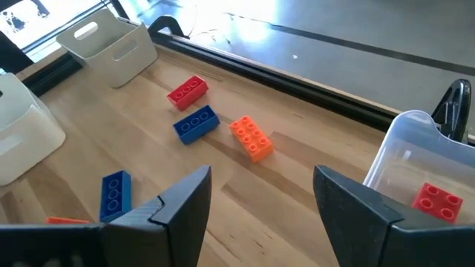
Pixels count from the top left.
Aiming the end effector at the red block seen at x=436, y=202 requires, in the camera image, a move down.
In the pointing direction, the distance still to close between the jaws and the red block seen at x=436, y=202 is nine centimetres.
To line up with the red block seen at x=436, y=202, the gripper must shift right.
The orange block seen at x=256, y=143 appears at a camera distance of thirty-two centimetres.
The side offset from the fingertips to the blue block seen at x=200, y=122 works out to seven centimetres left.
The depth of the blue block seen at x=200, y=122 is thirty-seven centimetres.
